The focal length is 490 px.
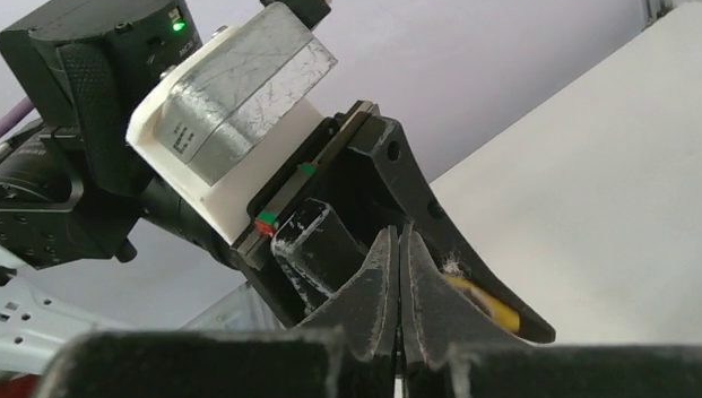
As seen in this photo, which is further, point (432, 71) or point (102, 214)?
point (432, 71)

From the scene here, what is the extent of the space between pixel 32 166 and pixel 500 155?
570mm

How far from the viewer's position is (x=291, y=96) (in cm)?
14.4

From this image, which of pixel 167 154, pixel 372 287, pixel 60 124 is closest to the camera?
pixel 372 287

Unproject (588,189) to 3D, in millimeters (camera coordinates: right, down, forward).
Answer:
(284, -11, 554)

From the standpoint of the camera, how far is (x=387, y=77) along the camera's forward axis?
688 millimetres

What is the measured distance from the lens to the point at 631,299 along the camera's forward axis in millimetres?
436

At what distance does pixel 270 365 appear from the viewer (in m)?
0.033

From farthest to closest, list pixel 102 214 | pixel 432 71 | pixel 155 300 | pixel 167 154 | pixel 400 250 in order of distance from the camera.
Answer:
pixel 155 300 > pixel 432 71 > pixel 102 214 > pixel 167 154 > pixel 400 250

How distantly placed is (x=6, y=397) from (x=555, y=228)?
804 millimetres

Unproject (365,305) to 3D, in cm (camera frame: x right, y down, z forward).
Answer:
(0.3, 1.9, 9.0)

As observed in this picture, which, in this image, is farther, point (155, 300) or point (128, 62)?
point (155, 300)

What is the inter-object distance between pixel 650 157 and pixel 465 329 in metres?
0.570

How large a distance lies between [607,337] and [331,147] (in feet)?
1.222

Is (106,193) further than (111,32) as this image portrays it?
Yes

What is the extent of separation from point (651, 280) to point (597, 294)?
0.051 meters

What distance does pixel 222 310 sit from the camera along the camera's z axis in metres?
0.760

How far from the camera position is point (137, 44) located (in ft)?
0.596

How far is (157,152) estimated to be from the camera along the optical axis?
15.9 centimetres

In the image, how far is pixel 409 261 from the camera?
0.375 ft

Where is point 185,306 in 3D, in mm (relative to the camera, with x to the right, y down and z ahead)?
(-247, 163, 773)

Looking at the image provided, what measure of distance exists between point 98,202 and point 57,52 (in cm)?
8.1

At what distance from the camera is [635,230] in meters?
0.482
